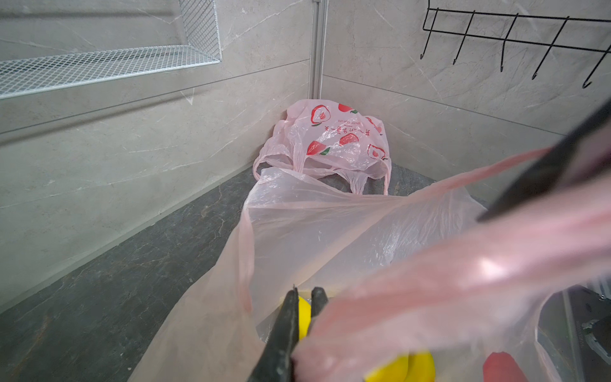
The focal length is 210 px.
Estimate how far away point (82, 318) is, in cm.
32.1
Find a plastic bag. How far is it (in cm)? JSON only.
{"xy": [325, 141], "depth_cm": 60.2}
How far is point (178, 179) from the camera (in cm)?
50.6
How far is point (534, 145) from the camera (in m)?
0.507
